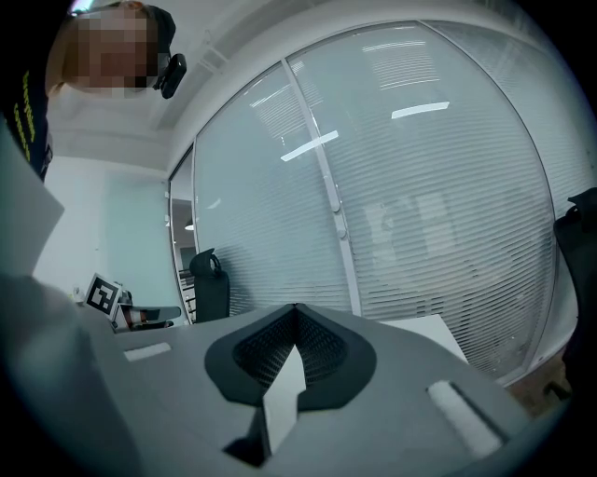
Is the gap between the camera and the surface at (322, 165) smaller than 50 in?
Yes

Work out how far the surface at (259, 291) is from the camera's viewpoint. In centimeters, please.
I'd estimate 72.3 cm.

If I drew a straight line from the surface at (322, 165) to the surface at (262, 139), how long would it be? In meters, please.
Approximately 0.414 m.

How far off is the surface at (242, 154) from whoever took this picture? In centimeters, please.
74.4 cm or so.

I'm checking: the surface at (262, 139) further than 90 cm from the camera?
No

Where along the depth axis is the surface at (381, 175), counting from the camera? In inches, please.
About 17.0 in from the camera.

